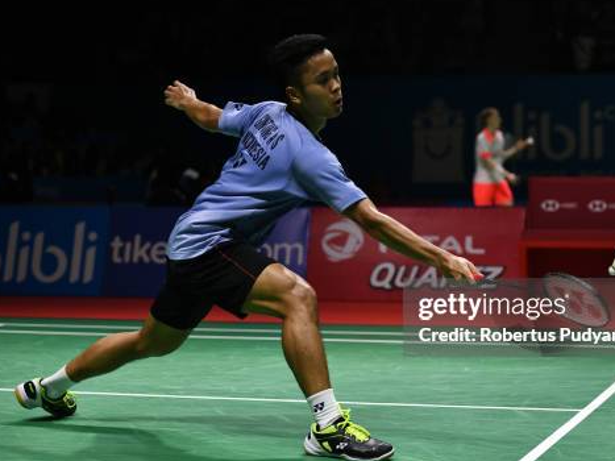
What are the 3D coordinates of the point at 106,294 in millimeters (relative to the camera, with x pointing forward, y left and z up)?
(13814, 2115, -671)

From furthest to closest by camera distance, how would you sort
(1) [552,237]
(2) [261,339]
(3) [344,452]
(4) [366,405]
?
(1) [552,237]
(2) [261,339]
(4) [366,405]
(3) [344,452]

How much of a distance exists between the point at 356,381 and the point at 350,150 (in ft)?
39.7

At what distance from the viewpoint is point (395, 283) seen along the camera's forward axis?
518 inches

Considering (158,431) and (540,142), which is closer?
(158,431)

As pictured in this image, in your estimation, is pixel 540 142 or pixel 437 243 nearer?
pixel 437 243

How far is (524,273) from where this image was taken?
40.4 feet

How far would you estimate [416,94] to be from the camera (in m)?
19.1

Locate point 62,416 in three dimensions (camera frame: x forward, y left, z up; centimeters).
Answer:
(631, 117, -89)

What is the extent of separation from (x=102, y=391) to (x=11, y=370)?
1.20 m

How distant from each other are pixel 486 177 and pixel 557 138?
401cm

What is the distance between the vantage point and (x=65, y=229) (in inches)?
546

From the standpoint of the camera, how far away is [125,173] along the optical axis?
1928cm

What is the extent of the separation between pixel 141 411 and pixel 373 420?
1176mm

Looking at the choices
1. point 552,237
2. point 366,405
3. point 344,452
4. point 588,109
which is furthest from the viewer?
point 588,109

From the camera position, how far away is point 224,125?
5.94m

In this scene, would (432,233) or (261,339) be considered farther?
(432,233)

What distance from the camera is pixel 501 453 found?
5.35 metres

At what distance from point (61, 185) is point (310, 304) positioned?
13705 mm

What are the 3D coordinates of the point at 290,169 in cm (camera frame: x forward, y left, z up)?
(536, 7, 25)

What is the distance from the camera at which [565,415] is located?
6.40 metres

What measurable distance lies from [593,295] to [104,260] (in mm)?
6626

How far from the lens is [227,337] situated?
10.2m
